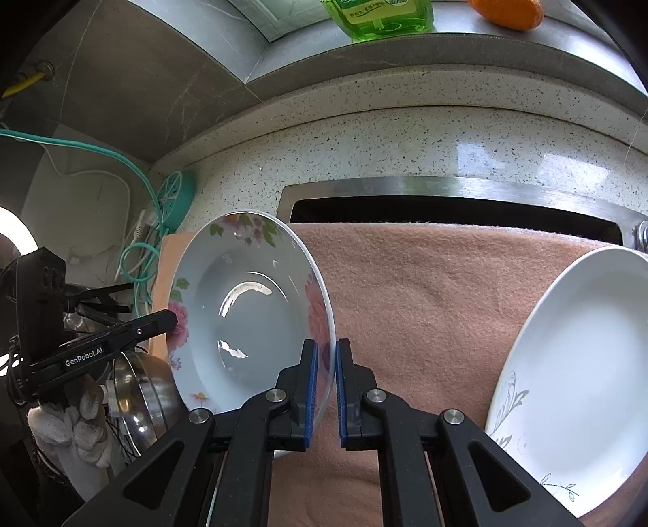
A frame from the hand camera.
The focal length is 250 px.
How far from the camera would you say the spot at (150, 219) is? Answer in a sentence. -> In camera coordinates, the spot at (150, 219) has a depth of 0.340 m.
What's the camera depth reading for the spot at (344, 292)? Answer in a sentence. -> From the viewpoint of this photo, the spot at (344, 292) is 0.174 m away.
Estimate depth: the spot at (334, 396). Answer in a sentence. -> In this image, the depth of the spot at (334, 396) is roughly 0.163 m.
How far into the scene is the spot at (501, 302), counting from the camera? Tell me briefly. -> The spot at (501, 302) sits 0.124 m from the camera.
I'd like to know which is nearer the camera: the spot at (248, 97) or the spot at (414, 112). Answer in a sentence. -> Measured from the camera, the closer of the spot at (248, 97) and the spot at (414, 112) is the spot at (414, 112).
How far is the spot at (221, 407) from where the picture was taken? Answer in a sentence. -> The distance from the camera to the spot at (221, 407) is 0.182 m.
